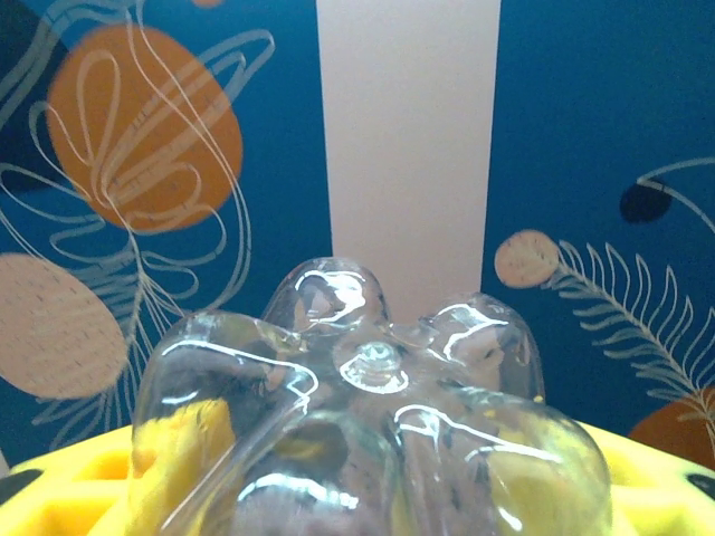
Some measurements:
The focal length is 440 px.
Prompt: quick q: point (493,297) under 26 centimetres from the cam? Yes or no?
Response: no

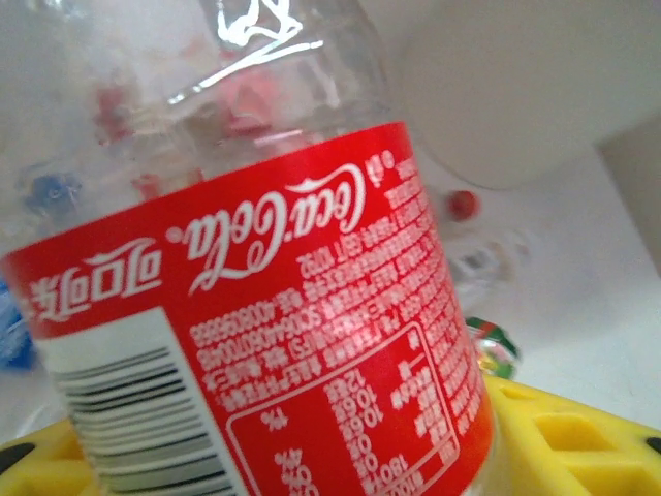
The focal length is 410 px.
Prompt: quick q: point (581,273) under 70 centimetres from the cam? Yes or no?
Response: yes

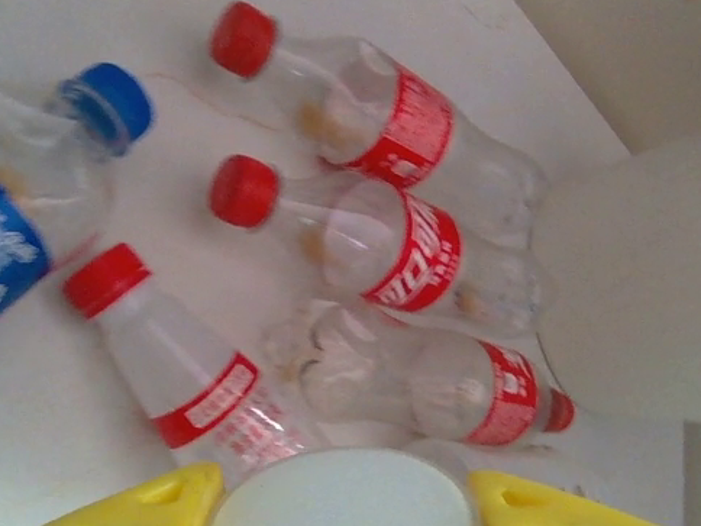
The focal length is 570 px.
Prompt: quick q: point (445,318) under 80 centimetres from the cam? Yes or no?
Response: yes

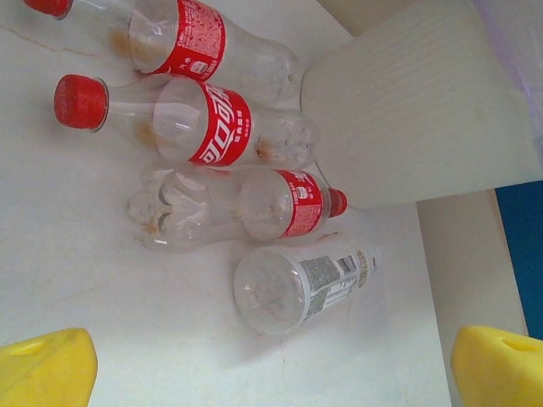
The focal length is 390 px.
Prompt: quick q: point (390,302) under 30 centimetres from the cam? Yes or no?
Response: no

